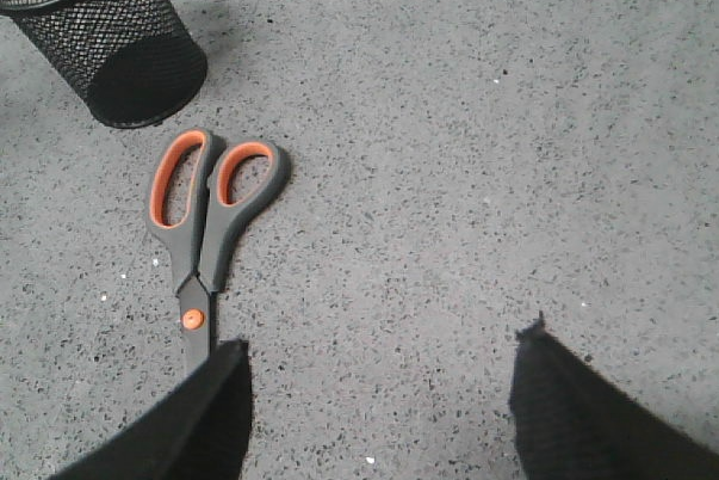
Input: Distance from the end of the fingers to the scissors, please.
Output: Roughly 0.218 m
